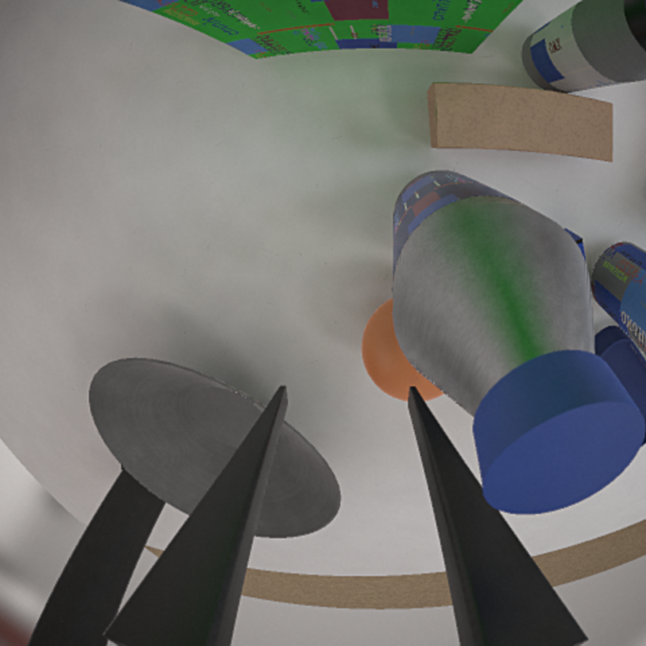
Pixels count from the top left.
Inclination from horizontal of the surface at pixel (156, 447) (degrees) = 41 degrees
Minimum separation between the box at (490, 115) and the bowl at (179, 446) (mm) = 173mm
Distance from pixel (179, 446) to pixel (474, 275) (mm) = 350mm
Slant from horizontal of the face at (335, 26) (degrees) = 90 degrees
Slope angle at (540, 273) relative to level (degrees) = 64 degrees
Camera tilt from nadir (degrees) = 32 degrees
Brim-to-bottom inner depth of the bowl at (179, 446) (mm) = 66mm
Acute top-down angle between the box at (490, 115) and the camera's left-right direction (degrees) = 8 degrees
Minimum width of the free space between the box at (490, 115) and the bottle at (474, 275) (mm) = 13mm
